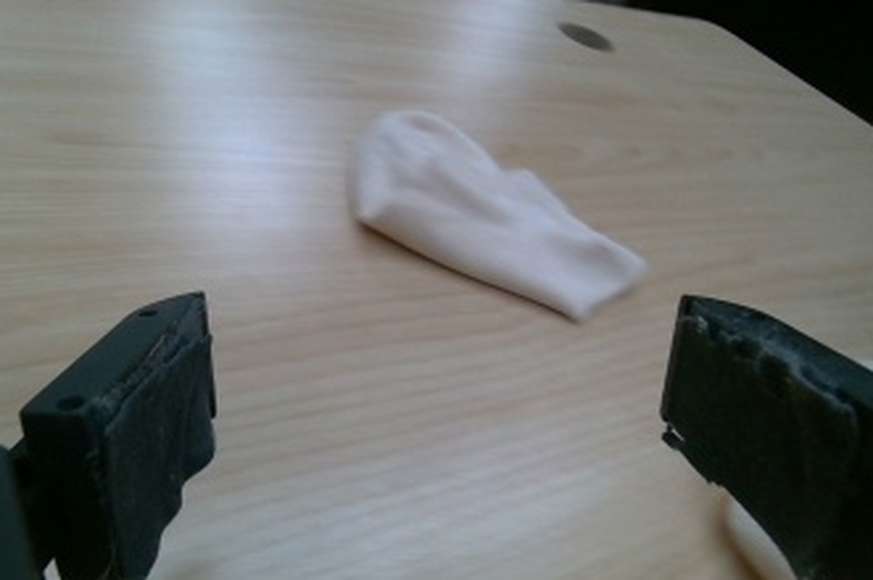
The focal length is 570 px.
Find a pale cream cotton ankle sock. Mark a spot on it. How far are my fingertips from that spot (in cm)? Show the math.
Where the fingertips would meet: at (431, 354), depth ≈ 11.4 cm
Pale cream cotton ankle sock: at (473, 214), depth ≈ 21.7 cm
Ahead = object depth - fingertip depth = 21.7 - 11.4 = 10.3 cm
Right of the fingertips ≈ 2.5 cm
Down from the fingertips ≈ -4.6 cm
Total distance = √(ahead² + right² + down²) = √(10.3² + 2.5² + (-4.6)²) = 11.6 cm
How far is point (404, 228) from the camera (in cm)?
21.3
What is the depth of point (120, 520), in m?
0.07
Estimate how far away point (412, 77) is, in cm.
32.6
